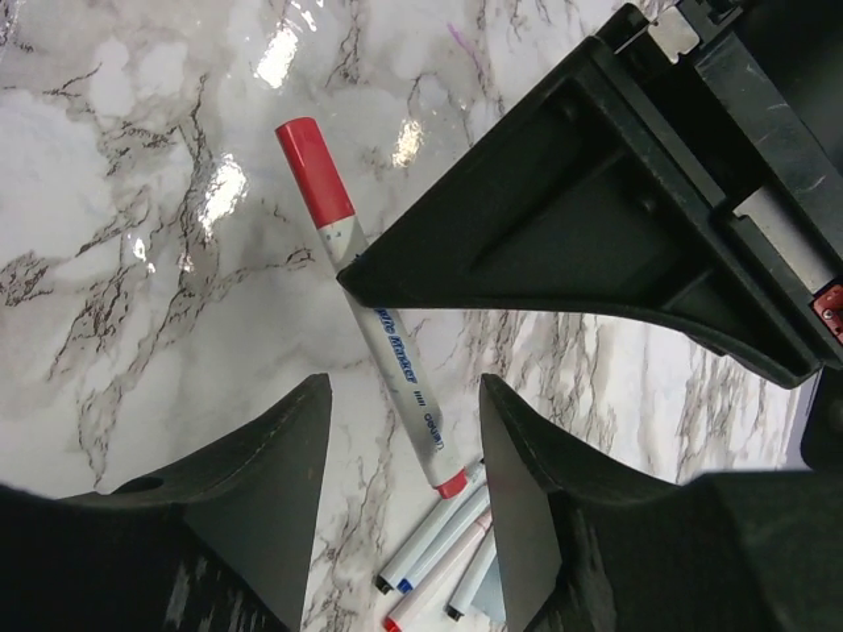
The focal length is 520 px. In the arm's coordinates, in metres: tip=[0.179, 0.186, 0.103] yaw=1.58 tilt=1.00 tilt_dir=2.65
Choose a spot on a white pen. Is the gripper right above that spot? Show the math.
White pen: at (393, 349)
Going straight down, the gripper lands at: (394, 384)
Gap right in the picture ≈ 0.000 m
Gap up in the picture ≈ 0.010 m
Picture right, in the arm's axes = (cos(yaw), sin(yaw)) = (cos(1.58), sin(1.58)) = (-0.009, 1.000)
Picture up, in the arm's axes = (-sin(yaw), cos(yaw)) = (-1.000, -0.009)
Move = gap right × picture right + gap up × picture up = 0.000 × (-0.009, 1.000) + 0.010 × (-1.000, -0.009) = (-0.010, 0.000) m
Target = tip + move = (0.179, 0.186) + (-0.010, 0.000) = (0.169, 0.186) m
Distance to move = √((-0.010)² + 0.000²) = 0.010 m
Lined up (within 0.02 m)? 0.010 < 0.02, so yes
